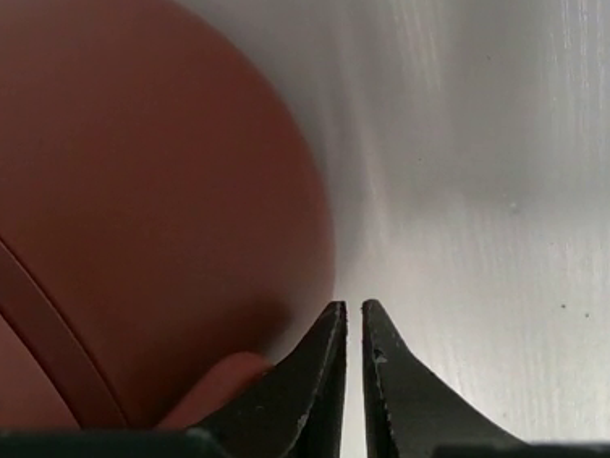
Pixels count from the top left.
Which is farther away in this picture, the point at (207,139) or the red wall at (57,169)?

point at (207,139)

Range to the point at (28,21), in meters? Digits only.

0.131

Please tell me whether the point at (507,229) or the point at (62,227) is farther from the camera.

point at (507,229)

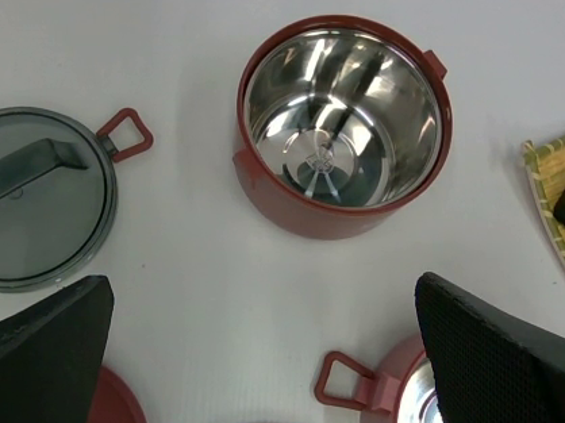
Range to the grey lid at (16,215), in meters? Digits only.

0.376

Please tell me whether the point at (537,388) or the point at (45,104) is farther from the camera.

point at (45,104)

